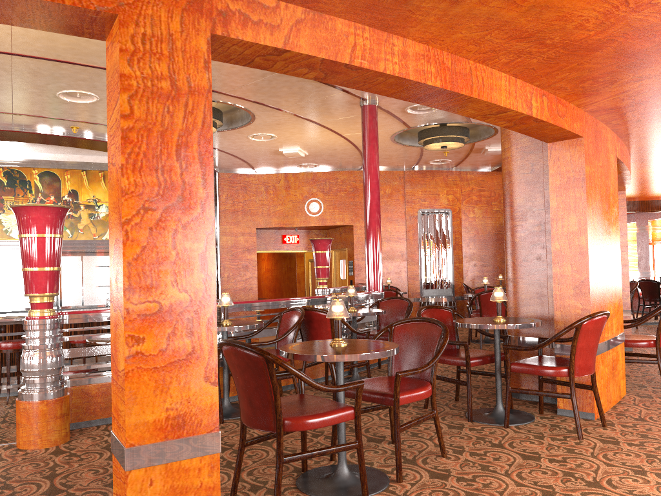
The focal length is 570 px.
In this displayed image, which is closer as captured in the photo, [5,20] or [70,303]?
[5,20]

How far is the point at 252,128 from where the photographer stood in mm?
8255

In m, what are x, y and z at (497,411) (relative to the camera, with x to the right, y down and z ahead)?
(1.24, 1.15, 4.25)

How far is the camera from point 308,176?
11685 millimetres

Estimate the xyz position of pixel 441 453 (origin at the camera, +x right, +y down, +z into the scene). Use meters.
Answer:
(0.66, 1.17, 3.40)

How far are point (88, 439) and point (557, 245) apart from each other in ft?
12.0

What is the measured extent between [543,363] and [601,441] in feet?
1.95

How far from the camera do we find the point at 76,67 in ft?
18.6

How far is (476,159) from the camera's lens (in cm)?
1103

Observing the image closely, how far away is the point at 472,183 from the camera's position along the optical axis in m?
12.1

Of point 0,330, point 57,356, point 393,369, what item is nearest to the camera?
point 393,369

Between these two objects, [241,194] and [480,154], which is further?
[241,194]

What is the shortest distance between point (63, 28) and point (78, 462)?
2.57 meters

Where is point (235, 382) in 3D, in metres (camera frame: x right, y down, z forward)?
(-0.46, 0.62, 2.79)

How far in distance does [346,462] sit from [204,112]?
1952 millimetres

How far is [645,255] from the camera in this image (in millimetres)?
10345

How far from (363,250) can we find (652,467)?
28.4ft

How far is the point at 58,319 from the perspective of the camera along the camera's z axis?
3950 millimetres

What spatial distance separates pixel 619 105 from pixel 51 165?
31.5 feet

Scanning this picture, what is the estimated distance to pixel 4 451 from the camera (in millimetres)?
3760

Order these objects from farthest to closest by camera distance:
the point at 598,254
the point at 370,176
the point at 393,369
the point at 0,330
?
the point at 0,330 → the point at 370,176 → the point at 598,254 → the point at 393,369

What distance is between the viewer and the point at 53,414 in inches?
151

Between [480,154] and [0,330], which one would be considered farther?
[480,154]
